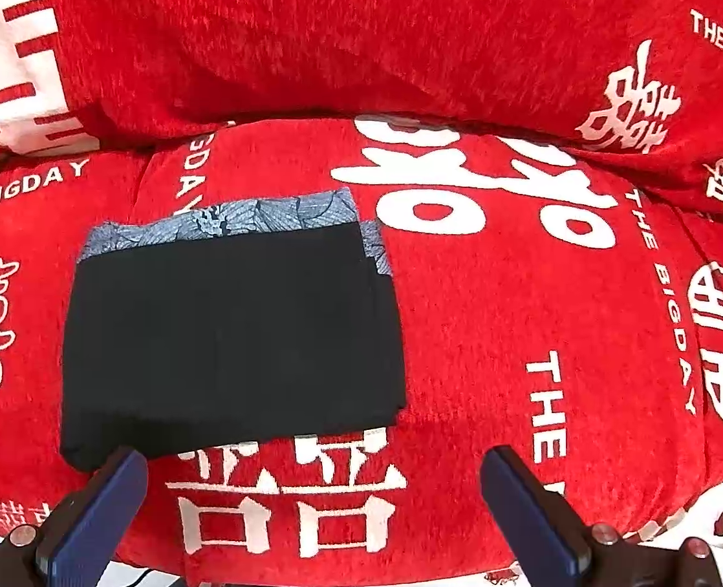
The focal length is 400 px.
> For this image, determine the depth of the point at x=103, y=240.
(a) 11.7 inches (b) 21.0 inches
(a)
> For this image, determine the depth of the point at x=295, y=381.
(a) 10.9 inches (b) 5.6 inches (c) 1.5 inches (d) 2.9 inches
(a)
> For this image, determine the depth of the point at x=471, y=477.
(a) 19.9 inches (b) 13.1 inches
(b)
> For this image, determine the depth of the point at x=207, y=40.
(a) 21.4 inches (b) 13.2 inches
(b)
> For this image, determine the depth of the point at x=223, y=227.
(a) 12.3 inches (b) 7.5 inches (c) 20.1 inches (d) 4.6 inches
(a)
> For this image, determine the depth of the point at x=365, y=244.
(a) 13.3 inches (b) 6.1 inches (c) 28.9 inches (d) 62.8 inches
(a)
